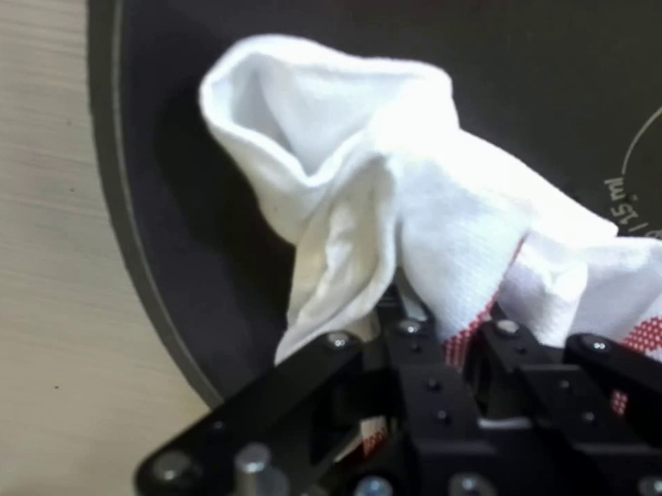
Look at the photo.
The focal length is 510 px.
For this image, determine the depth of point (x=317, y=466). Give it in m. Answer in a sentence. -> The distance from the camera to point (x=317, y=466) is 0.109 m.
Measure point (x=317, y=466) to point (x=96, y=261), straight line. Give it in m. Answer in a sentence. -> Going straight from point (x=317, y=466) to point (x=96, y=261) covers 0.139 m.
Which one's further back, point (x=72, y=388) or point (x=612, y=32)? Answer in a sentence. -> Ranking point (x=72, y=388) and point (x=612, y=32) by depth, the farther comes out as point (x=72, y=388).
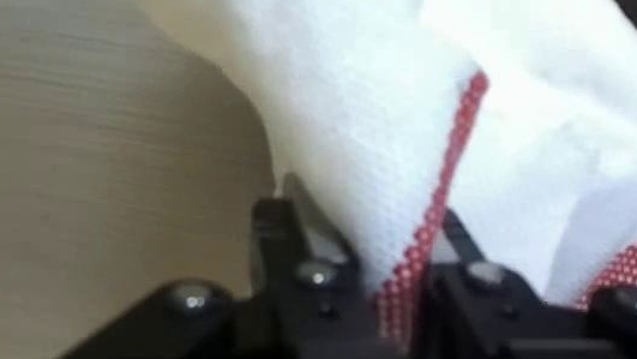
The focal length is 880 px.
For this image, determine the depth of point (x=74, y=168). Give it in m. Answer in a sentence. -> The distance from the camera to point (x=74, y=168) is 0.322 m.
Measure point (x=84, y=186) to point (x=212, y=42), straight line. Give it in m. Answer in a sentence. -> Going straight from point (x=84, y=186) to point (x=212, y=42) covers 0.196 m.
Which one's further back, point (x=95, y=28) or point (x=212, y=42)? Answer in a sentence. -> Ranking point (x=95, y=28) and point (x=212, y=42) by depth, the farther comes out as point (x=95, y=28).
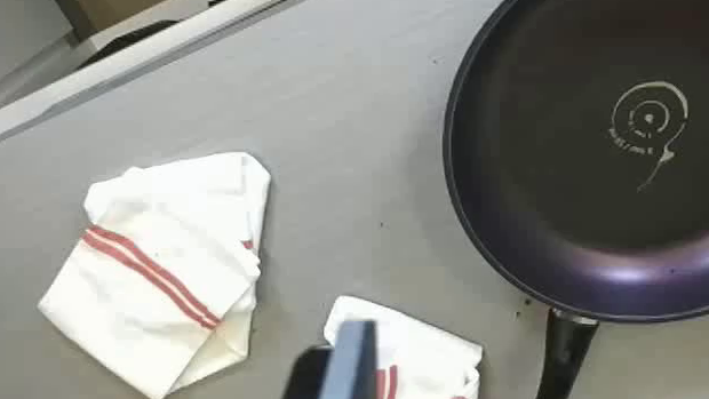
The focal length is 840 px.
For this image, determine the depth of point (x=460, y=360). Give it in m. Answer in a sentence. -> The distance from the camera to point (x=460, y=360) is 0.742 m.
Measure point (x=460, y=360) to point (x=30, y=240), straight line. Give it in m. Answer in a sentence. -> Going straight from point (x=460, y=360) to point (x=30, y=240) covers 0.395 m.
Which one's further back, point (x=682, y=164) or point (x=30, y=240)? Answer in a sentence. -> Ranking point (x=682, y=164) and point (x=30, y=240) by depth, the farther comes out as point (x=30, y=240).
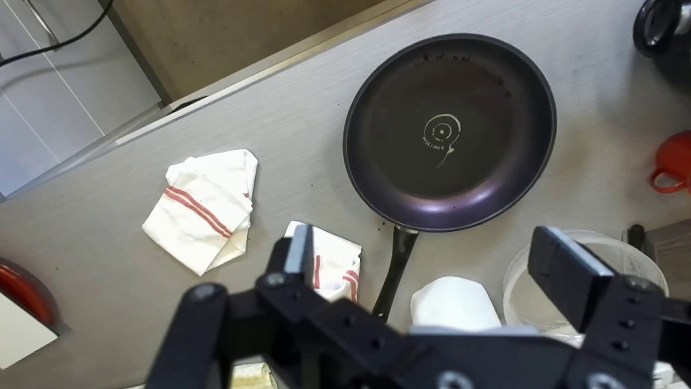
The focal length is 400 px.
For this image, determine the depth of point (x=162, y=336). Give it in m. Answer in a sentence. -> The distance from the camera to point (x=162, y=336) is 0.878 m.
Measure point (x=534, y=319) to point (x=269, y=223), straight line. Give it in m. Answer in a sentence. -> Going straight from point (x=534, y=319) to point (x=269, y=223) covers 0.523 m.
